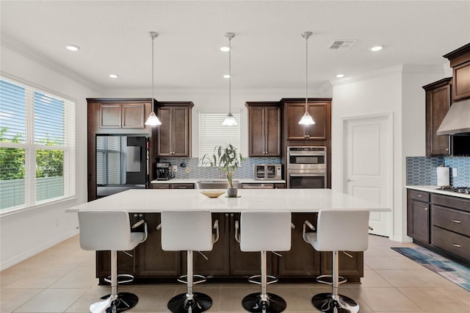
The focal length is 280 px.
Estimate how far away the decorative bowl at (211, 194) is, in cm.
304.1
